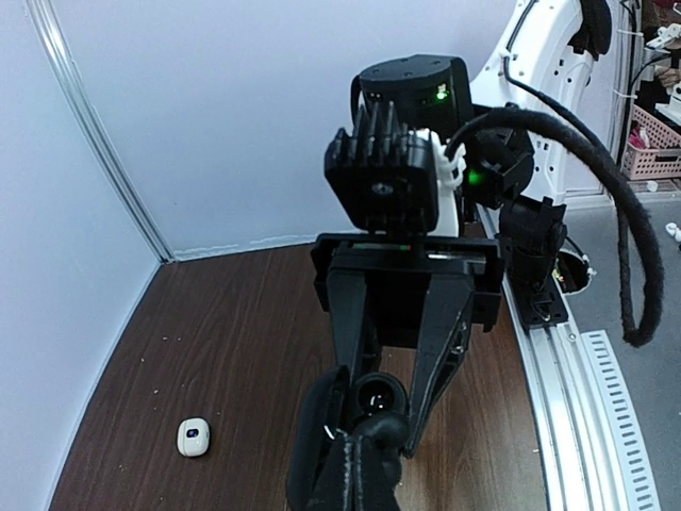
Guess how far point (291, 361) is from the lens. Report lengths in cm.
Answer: About 49.0 cm from the camera.
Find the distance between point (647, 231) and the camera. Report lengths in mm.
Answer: Roughly 74 mm from the viewpoint.
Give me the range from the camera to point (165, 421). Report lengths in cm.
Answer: About 44.9 cm from the camera.
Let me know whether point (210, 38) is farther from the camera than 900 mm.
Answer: no
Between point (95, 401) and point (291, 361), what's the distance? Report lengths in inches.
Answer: About 15.2 in, straight-line.
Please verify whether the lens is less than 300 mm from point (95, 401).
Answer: no
